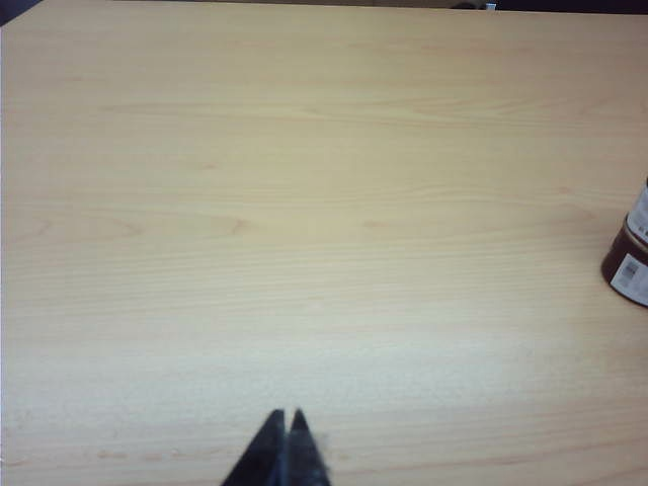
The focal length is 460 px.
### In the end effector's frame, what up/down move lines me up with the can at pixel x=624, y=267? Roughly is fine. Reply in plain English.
It's 66 mm down.

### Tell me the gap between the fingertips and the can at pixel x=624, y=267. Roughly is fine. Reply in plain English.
257 mm from the fingertips.

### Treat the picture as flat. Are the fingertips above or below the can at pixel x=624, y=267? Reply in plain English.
In the picture, the fingertips are below the can at pixel x=624, y=267.

